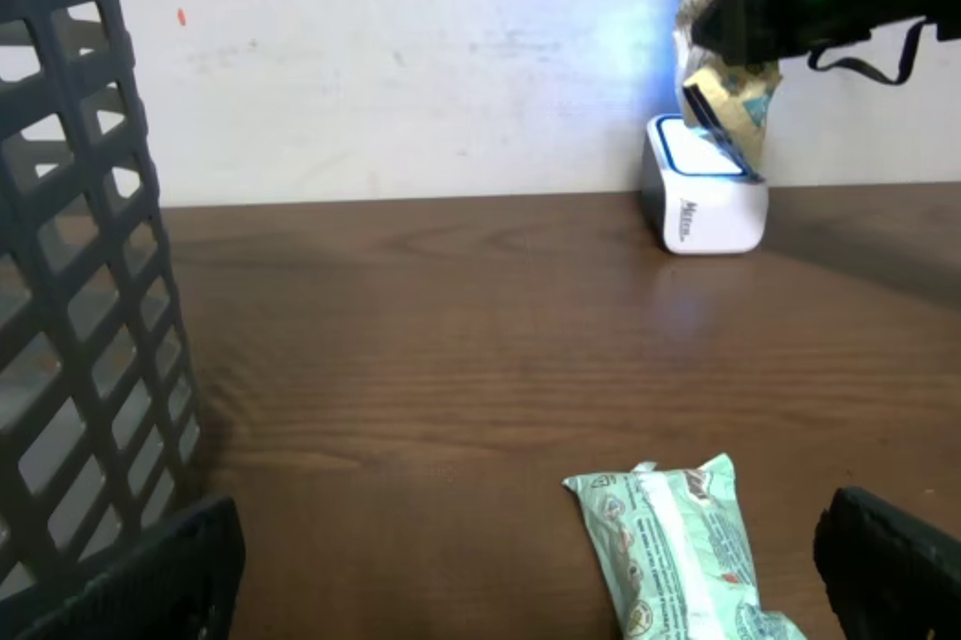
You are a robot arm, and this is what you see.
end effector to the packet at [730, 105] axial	14.2 in
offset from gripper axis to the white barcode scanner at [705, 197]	5.6 in right, then 2.2 in down
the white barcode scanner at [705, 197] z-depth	18.8 in
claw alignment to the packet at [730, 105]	5.5 in right, then 0.8 in up
